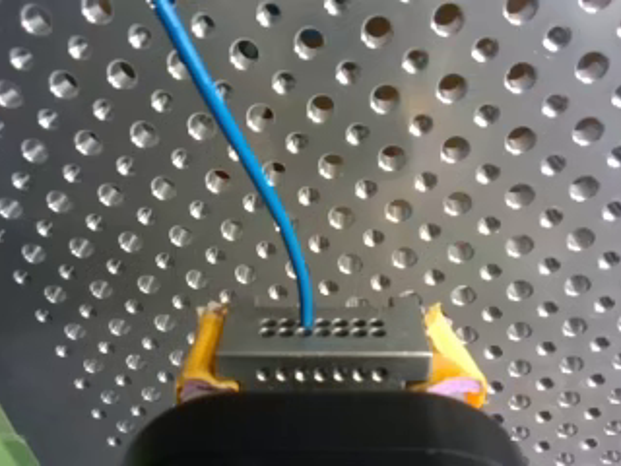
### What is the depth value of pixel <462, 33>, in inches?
6.7

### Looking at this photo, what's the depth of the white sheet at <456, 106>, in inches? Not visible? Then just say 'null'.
null

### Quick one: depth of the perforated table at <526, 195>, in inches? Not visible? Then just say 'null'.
7.9

